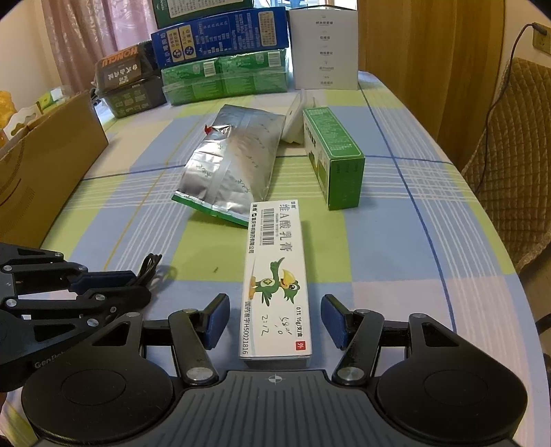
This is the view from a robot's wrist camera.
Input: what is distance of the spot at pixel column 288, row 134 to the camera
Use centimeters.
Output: 29 centimeters
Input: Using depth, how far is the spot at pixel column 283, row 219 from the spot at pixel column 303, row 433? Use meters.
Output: 0.16 meters
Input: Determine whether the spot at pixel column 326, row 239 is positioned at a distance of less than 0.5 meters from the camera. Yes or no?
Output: yes
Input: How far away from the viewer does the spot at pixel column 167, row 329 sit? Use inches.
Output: 3 inches
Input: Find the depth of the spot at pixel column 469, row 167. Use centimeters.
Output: 64 centimeters
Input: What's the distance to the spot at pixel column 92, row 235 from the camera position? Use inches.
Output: 10 inches
